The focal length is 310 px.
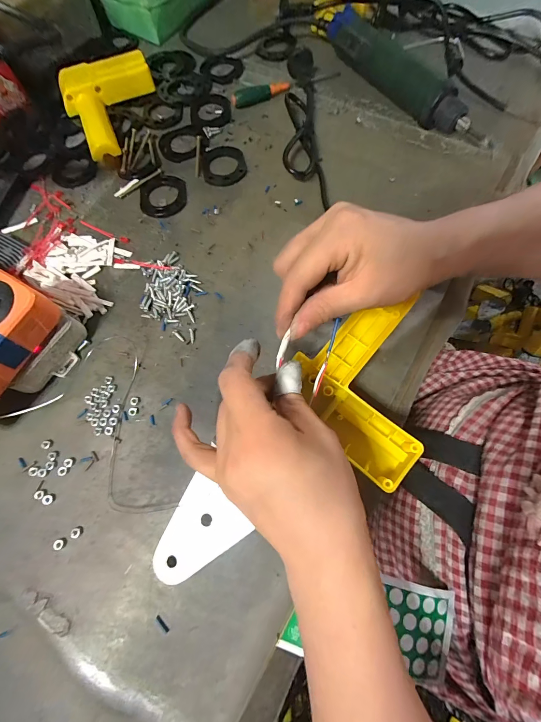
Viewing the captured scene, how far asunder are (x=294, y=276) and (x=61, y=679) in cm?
30.2

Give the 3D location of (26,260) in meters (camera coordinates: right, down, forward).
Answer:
(-0.250, -0.103, 0.314)

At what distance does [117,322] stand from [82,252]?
0.094 meters

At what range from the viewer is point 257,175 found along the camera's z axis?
0.352 metres

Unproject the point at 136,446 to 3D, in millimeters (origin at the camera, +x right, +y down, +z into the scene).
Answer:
(-112, 72, 256)

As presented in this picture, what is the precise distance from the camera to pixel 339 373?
0.250m

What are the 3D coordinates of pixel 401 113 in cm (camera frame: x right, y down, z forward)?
(16.2, -30.5, 37.7)

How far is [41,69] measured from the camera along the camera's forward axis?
1.311ft

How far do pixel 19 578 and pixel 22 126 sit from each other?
50.4 cm

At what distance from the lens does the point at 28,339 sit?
0.781ft

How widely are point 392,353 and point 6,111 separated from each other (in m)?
0.554

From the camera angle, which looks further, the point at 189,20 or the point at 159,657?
the point at 189,20

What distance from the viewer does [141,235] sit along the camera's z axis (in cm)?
33.1

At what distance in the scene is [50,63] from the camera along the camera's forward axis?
401mm

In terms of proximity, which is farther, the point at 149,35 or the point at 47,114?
the point at 149,35

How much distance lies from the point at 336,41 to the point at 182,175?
271 mm

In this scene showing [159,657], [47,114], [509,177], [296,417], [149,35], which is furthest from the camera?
[149,35]

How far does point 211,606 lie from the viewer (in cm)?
21.8

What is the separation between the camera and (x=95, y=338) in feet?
0.952

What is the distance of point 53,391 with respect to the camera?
0.272 meters

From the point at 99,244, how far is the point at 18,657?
1.140 feet

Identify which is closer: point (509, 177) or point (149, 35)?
point (509, 177)

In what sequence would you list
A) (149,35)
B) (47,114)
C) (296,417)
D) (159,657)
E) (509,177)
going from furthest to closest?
1. (149,35)
2. (47,114)
3. (509,177)
4. (159,657)
5. (296,417)
